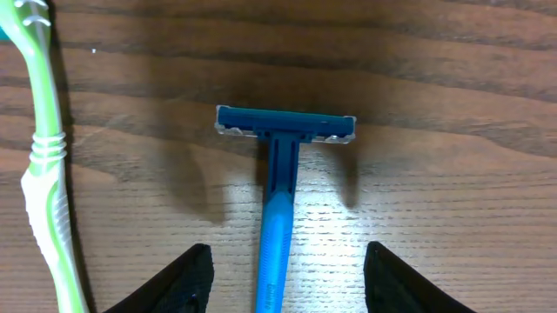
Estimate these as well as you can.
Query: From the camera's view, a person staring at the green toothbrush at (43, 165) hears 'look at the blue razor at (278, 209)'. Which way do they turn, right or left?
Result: Right.
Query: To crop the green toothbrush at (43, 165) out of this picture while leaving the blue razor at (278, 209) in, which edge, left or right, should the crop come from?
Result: Left.
